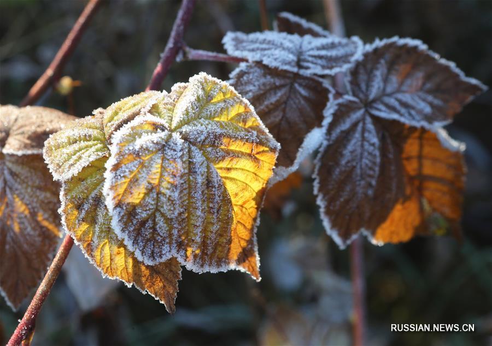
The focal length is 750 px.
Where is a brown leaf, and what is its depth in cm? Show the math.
Pixel: (386, 178)
Edge pixels: (319, 155), (460, 202)
Size in pixels = sqrt((460 - 319)**2 + (202 - 155)**2) = 149 px
Physical size ~ 6.2 cm
Depth = focal length * physical size / size in pixels = 750 * 6.2 / 149 = 31.2 cm
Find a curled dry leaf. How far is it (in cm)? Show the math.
Pixel: (165, 183)
Edge pixels: (64, 222), (275, 142)
Size in pixels = sqrt((275 - 64)**2 + (222 - 142)**2) = 226 px
Physical size ~ 7.5 cm
Depth = focal length * physical size / size in pixels = 750 * 7.5 / 226 = 24.9 cm
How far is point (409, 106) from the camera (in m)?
0.310
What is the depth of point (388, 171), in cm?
31.1
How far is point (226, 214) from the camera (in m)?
0.254
